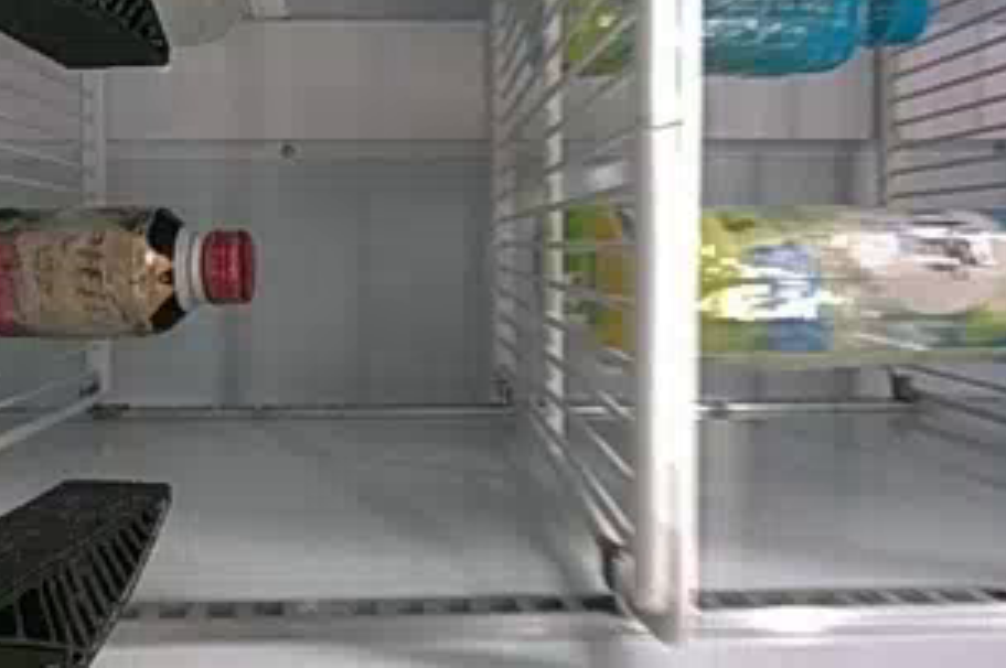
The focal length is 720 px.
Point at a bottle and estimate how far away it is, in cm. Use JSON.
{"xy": [81, 272], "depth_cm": 33.3}
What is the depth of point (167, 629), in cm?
21.0
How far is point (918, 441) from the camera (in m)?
0.423
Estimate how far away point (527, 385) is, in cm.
46.1
